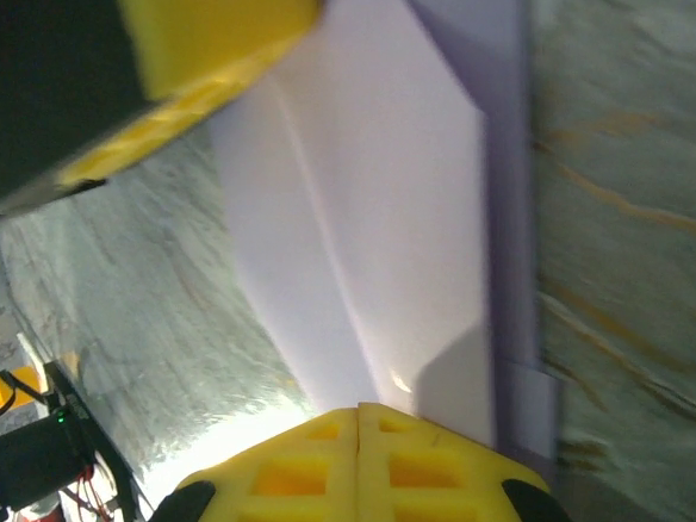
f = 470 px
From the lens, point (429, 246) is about 9 centimeters away.
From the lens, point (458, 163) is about 8 centimeters away.
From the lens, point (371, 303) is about 11 centimeters away.
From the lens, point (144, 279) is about 21 centimeters away.
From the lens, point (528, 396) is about 8 centimeters away.
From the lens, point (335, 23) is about 9 centimeters away.
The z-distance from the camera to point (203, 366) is 19 centimeters.
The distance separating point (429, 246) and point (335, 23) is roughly 5 centimeters.
